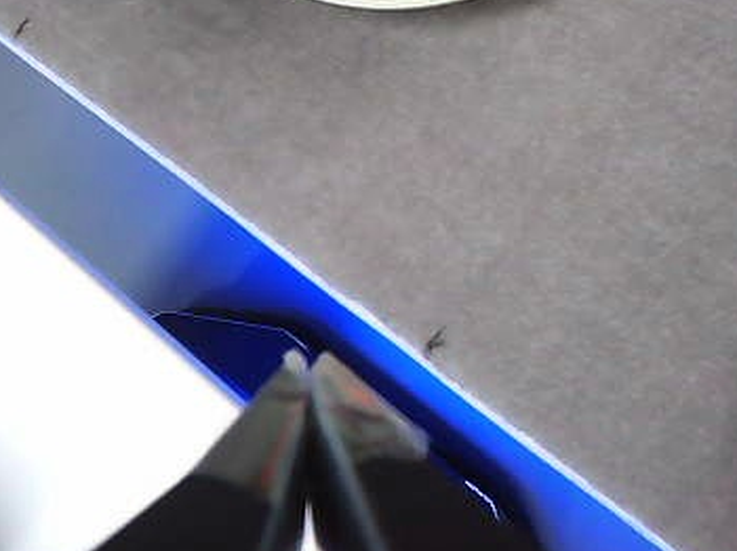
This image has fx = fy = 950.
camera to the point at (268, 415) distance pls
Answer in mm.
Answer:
112 mm
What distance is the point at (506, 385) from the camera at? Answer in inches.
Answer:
12.6 in
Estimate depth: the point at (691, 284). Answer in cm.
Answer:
31.5 cm
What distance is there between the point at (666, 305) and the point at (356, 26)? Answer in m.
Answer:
0.151 m
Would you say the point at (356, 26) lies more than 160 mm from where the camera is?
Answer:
Yes
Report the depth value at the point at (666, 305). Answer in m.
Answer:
0.315 m
